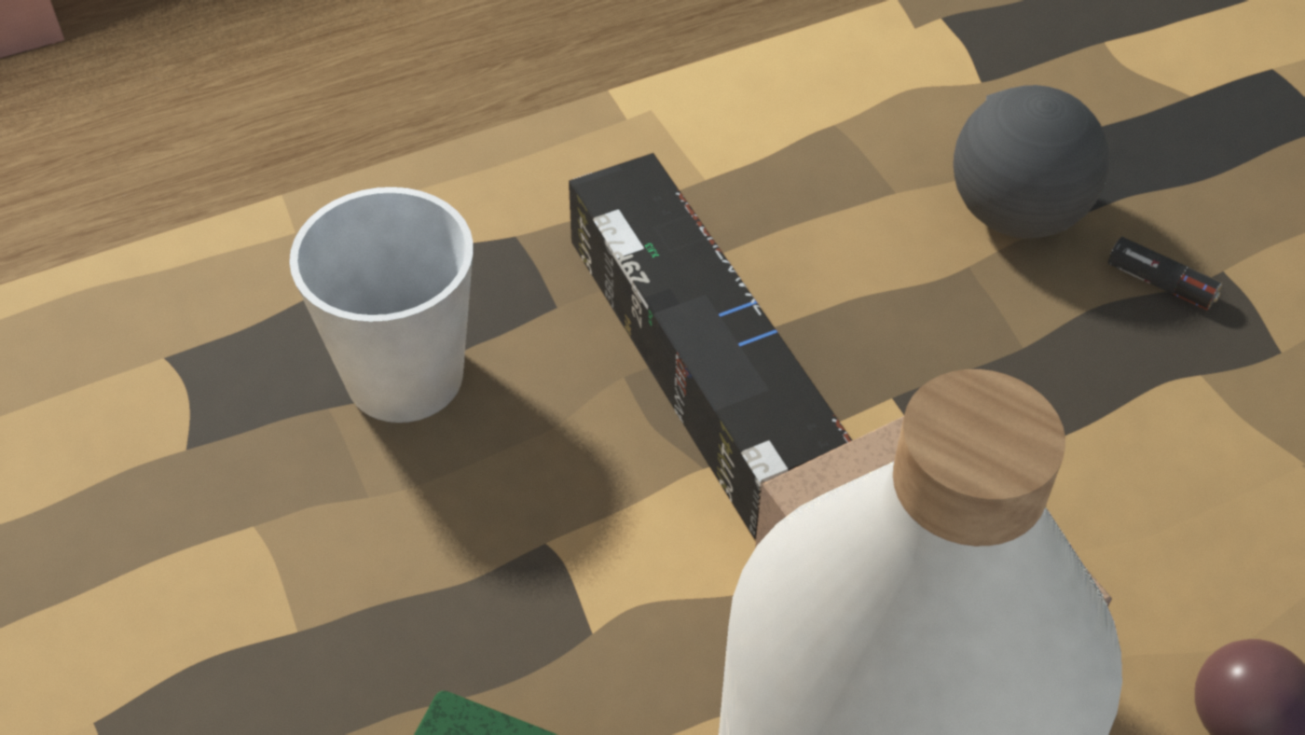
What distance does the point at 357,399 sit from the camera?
0.68 metres

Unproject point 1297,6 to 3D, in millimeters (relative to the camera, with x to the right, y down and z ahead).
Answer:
(354, -198, 862)

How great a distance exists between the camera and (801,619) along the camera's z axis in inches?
12.97

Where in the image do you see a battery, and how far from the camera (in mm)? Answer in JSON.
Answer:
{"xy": [1164, 273], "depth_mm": 721}

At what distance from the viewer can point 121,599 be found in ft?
2.05

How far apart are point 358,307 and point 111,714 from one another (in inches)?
7.78

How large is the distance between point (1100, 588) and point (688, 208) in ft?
0.88

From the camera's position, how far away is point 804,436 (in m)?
0.62

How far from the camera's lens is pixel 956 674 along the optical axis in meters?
0.31

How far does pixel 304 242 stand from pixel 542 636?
0.19 meters

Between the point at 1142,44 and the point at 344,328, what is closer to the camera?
the point at 344,328

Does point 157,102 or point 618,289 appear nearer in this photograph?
point 618,289

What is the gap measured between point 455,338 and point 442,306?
3.2 centimetres

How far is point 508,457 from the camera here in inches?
26.33

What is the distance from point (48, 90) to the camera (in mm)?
1824

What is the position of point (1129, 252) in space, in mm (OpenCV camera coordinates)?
(221, -53, 728)

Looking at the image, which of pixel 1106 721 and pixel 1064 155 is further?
pixel 1064 155

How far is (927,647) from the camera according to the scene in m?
0.31
